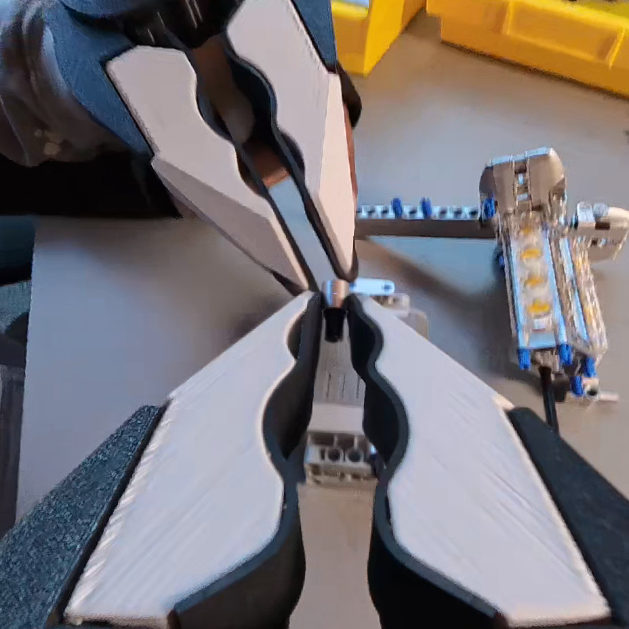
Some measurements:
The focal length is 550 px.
Comparing the grey beam at (x=423, y=211) with pixel (x=438, y=179), the object at greater depth is pixel (x=438, y=179).
Seen from the camera, pixel (x=432, y=106) lies at a depth of 40 centimetres.
Between the grey beam at (x=423, y=211) and pixel (x=438, y=179), the distance is 8 centimetres.
Pixel (x=474, y=244) is more remote from the camera than pixel (x=36, y=491) by 8 centimetres.
